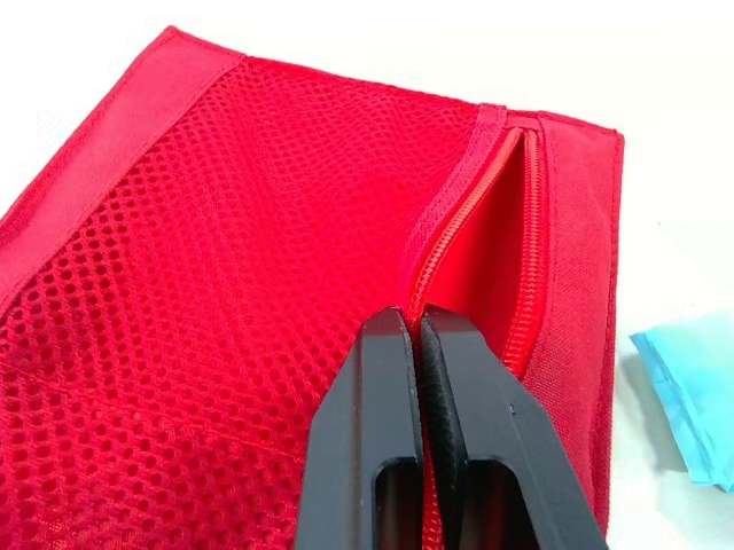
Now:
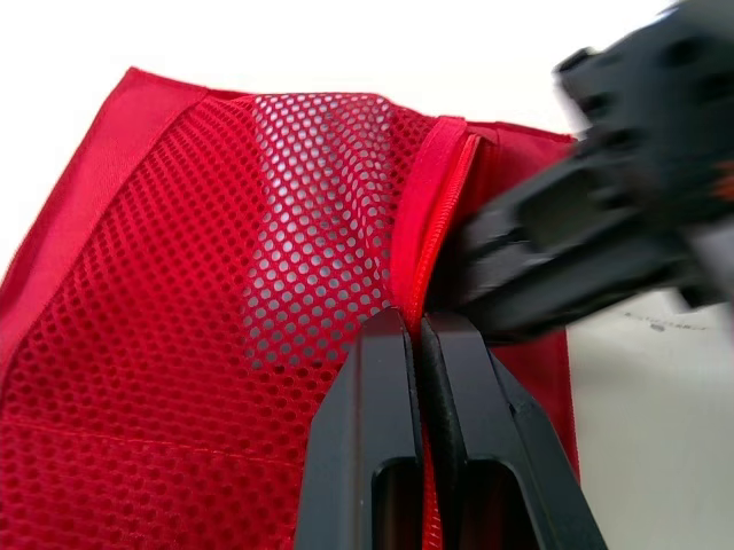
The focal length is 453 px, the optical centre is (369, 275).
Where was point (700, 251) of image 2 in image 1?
out of view
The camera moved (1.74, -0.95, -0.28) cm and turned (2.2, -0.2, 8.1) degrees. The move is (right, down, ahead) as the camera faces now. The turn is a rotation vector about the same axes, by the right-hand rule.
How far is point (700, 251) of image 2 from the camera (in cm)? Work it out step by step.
Match in image 1: out of view, so can't triangulate
Depth by eye ≈ 7.8 cm
